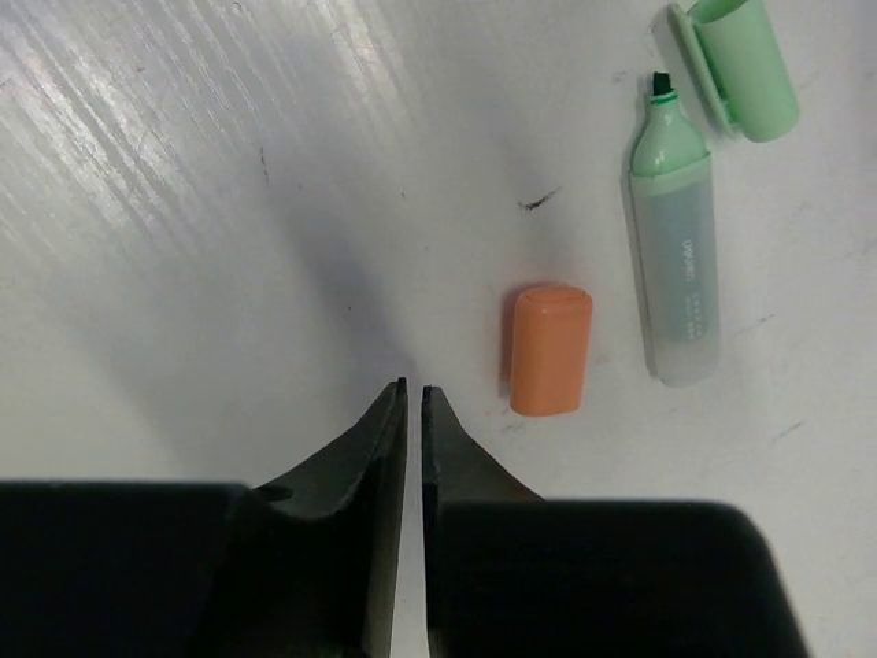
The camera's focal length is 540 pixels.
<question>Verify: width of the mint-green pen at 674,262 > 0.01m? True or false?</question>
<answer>True</answer>
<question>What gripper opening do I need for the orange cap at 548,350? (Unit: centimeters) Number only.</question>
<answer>2.3</answer>
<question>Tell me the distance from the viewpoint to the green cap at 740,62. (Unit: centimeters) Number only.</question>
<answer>13.6</answer>
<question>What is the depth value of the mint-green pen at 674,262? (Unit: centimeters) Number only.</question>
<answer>16.5</answer>
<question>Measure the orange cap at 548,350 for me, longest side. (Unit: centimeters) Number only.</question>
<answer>4.1</answer>
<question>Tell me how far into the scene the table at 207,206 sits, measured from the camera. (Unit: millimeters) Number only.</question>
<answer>136</answer>
